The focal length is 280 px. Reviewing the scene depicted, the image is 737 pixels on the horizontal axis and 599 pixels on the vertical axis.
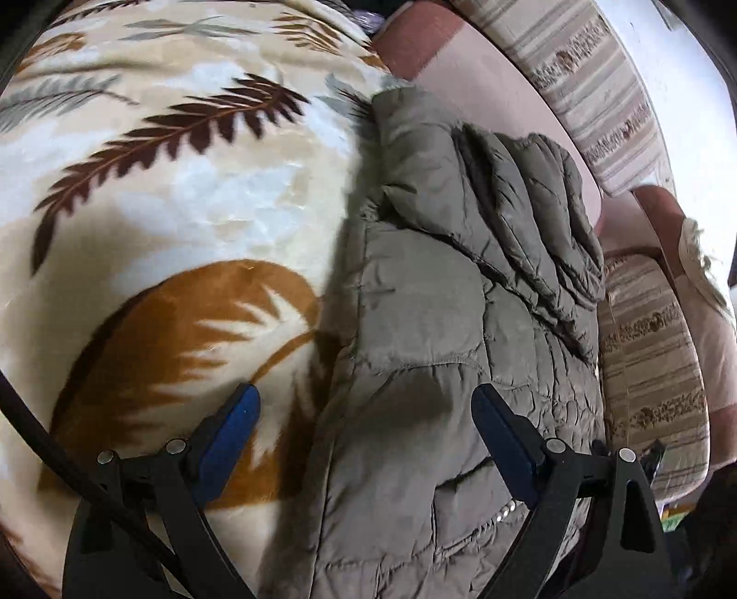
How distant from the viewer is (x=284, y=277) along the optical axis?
0.457ft

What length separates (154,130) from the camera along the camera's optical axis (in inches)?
4.08

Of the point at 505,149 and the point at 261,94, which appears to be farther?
the point at 505,149

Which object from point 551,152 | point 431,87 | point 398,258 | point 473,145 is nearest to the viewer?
point 398,258

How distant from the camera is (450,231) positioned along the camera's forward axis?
0.168m

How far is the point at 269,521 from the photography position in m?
0.091

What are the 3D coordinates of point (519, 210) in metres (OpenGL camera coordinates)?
(0.113, 0.073, -0.180)

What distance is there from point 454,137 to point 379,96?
89 mm

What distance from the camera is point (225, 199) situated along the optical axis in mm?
127

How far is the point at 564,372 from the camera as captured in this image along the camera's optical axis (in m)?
0.289

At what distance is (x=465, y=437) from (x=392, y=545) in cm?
7.2

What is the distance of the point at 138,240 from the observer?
0.092 meters

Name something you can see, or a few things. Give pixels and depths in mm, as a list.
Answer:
- leaf-patterned blanket (152, 194): 100 mm
- olive-grey quilted jacket (442, 332): 154 mm

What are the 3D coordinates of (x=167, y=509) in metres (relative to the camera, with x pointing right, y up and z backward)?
(-0.046, -0.047, -0.041)

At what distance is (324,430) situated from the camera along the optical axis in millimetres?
105

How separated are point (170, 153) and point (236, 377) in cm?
12.4

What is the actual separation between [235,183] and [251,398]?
112 mm

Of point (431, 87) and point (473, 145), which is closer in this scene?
point (473, 145)
